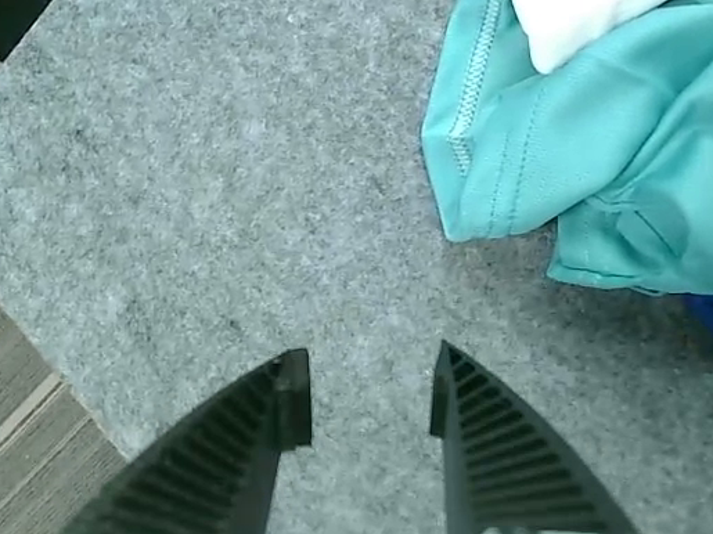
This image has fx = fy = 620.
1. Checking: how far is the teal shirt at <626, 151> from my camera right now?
It's roughly 0.187 meters from the lens.
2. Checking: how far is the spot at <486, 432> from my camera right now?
It's roughly 0.105 meters from the lens.
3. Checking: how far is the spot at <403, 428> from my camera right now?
It's roughly 0.241 meters from the lens.
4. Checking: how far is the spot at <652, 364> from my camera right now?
It's roughly 0.222 meters from the lens.
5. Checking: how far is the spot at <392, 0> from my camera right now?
It's roughly 0.241 meters from the lens.
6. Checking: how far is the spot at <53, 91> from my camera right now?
It's roughly 0.274 meters from the lens.
